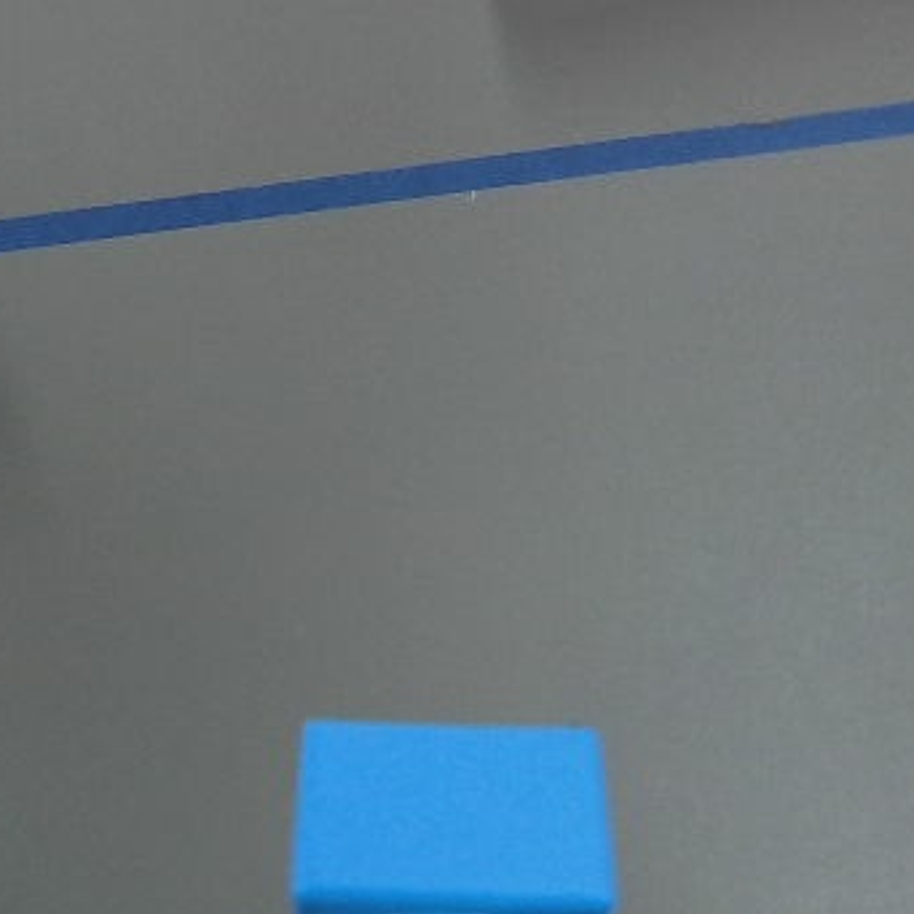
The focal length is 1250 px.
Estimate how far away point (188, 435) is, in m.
0.390
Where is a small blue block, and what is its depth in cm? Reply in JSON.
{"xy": [451, 842], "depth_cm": 13.7}
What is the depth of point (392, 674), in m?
0.402
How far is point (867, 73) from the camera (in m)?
0.386
